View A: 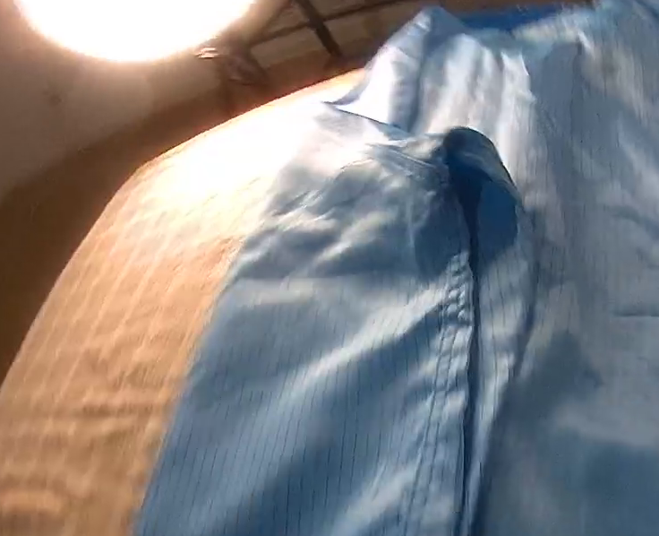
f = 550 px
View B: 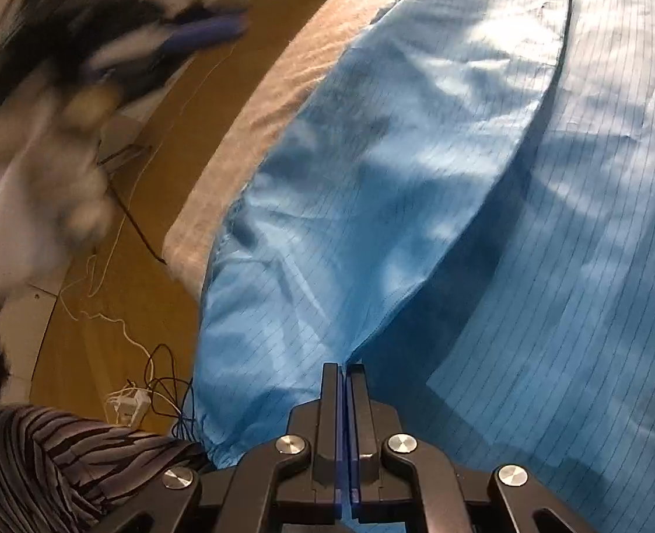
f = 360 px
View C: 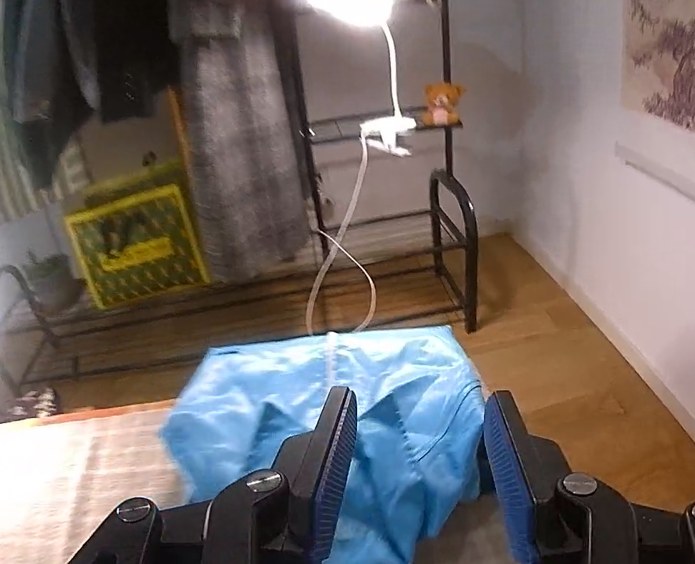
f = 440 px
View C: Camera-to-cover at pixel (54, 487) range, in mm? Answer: 528 mm
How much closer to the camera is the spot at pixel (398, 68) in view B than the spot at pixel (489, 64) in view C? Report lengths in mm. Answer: 1168 mm
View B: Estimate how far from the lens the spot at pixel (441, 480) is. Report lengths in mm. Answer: 63 mm
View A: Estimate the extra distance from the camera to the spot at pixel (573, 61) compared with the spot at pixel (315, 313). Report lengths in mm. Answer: 51 mm
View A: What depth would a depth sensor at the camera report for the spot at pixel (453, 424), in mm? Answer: 187 mm
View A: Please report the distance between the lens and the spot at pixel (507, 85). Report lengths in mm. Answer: 331 mm
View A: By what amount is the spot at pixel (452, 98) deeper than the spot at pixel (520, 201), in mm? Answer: 108 mm
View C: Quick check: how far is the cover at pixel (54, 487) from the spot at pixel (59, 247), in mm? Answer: 880 mm
